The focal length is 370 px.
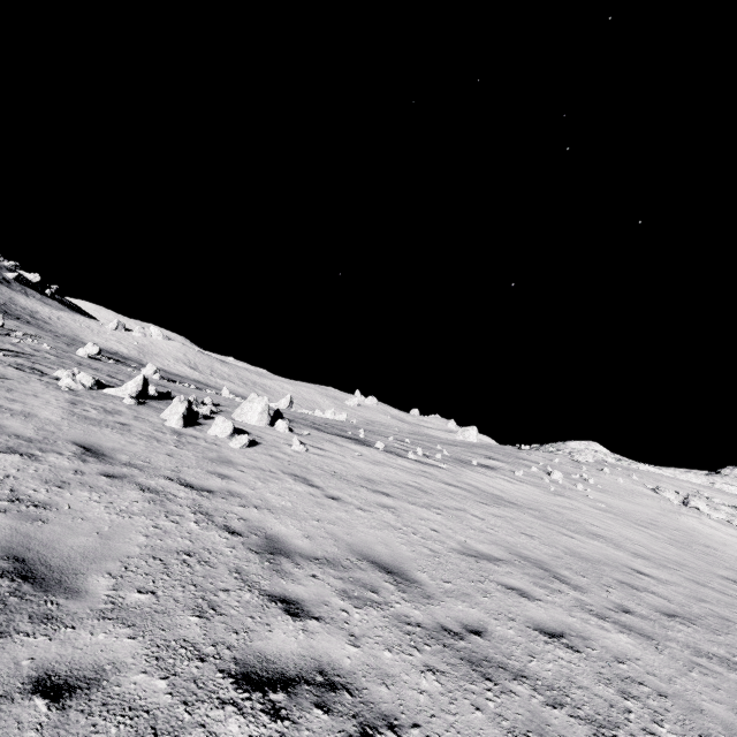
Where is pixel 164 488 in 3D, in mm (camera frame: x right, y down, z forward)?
(-3339, 1966, 6020)

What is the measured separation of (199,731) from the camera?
93.9 inches

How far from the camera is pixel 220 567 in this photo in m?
4.30

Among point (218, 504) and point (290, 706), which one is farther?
point (218, 504)

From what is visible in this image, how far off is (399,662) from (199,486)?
4505mm

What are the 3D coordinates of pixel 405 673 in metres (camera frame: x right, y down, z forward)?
(0.35, 2.87, 3.47)

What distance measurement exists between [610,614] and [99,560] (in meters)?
7.75

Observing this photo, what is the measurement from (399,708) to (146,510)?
159 inches

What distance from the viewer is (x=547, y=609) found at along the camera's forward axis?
18.9 feet

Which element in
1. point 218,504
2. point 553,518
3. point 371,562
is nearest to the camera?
point 371,562

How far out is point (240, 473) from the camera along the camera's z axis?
26.2 ft

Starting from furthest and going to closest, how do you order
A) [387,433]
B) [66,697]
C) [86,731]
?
[387,433], [66,697], [86,731]

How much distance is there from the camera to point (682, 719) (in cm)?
405

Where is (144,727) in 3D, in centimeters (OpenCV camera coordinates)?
(-141, 225, 231)

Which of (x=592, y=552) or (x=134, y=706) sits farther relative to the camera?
(x=592, y=552)

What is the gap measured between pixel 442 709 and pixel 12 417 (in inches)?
362

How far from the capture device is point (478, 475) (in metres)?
16.9

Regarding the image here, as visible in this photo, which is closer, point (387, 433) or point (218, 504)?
point (218, 504)

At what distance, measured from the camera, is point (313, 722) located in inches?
106

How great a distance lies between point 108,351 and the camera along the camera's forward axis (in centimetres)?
5066

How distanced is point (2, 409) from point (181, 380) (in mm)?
38009

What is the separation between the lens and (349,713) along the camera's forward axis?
285 centimetres

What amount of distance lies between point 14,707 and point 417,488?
984 centimetres
